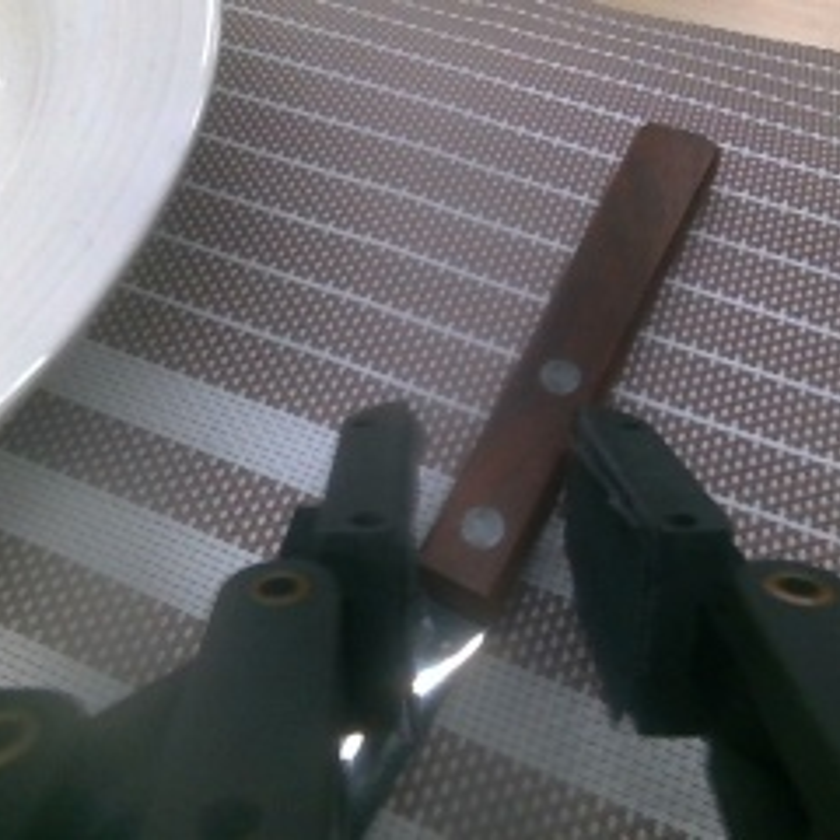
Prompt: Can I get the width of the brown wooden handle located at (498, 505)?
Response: The width across the brown wooden handle located at (498, 505) works out to 13 millimeters.

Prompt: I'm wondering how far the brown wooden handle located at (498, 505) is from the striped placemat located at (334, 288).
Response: In the real scene, the striped placemat located at (334, 288) and the brown wooden handle located at (498, 505) are separated by 53 millimeters, point to point.

